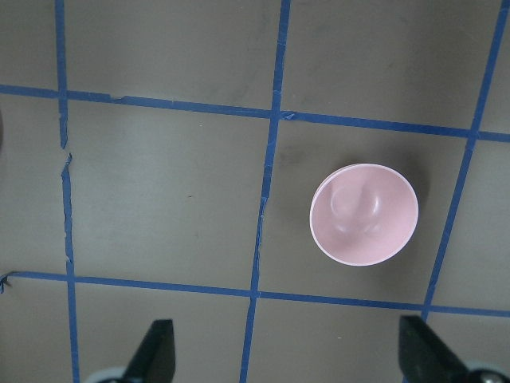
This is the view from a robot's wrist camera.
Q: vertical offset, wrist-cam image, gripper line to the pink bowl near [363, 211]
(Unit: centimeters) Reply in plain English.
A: Should be 0.4cm up.
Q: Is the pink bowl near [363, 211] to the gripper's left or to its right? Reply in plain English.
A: The pink bowl near [363, 211]? right.
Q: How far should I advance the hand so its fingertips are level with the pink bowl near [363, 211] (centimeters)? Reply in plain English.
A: 29.9cm forward.
